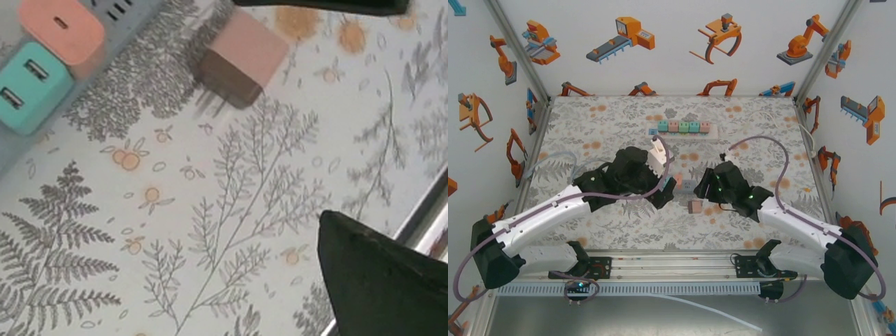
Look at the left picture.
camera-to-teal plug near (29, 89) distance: 24.7 centimetres.
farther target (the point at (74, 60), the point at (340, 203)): The point at (340, 203).
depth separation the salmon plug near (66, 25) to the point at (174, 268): 7.7 centimetres.
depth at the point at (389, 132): 36.4 centimetres.
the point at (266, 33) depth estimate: 32.2 centimetres.
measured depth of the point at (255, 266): 34.3 centimetres.
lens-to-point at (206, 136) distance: 33.8 centimetres.
